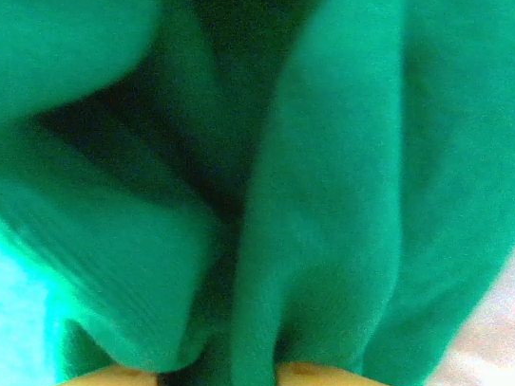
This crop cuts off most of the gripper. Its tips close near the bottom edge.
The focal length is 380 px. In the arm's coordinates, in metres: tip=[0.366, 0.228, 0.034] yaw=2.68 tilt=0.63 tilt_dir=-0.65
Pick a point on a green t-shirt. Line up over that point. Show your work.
Green t-shirt: at (277, 128)
Going straight down, the gripper lands at: (218, 368)
Gap right in the picture ≈ 0.009 m
Gap up in the picture ≈ 0.058 m
Picture right, in the arm's axes = (cos(yaw), sin(yaw)) = (cos(2.68), sin(2.68)) = (-0.895, 0.445)
Picture up, in the arm's axes = (-sin(yaw), cos(yaw)) = (-0.445, -0.895)
Move = gap right × picture right + gap up × picture up = 0.009 × (-0.895, 0.445) + 0.058 × (-0.445, -0.895) = (-0.034, -0.048) m
Goal = tip + move = (0.366, 0.228) + (-0.034, -0.048) = (0.332, 0.180) m
Distance to move = √((-0.034)² + (-0.048)²) = 0.059 m
Already lined up (within 0.02 m)? 0.059 ≥ 0.02, so no
